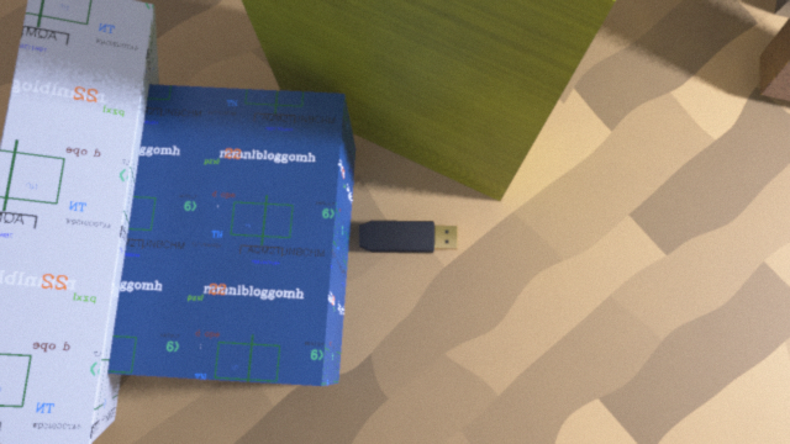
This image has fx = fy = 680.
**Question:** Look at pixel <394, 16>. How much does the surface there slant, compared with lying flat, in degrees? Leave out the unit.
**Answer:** 90

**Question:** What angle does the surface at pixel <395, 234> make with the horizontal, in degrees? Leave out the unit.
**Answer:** 0

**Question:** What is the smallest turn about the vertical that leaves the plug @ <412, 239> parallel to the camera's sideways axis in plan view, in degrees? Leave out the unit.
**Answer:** 1

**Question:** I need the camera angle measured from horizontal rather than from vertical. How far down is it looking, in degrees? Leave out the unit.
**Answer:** 78

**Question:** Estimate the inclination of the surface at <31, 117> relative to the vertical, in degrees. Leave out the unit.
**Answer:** 72

